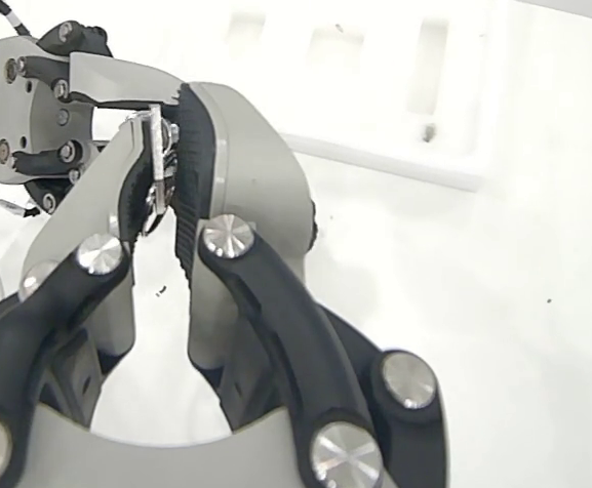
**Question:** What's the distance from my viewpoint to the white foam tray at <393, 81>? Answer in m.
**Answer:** 0.452

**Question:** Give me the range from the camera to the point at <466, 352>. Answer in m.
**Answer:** 0.452

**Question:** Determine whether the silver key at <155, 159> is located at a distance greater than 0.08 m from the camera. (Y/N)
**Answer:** Y.

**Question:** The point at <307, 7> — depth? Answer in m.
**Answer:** 0.466

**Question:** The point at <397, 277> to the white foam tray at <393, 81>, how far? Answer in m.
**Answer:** 0.173

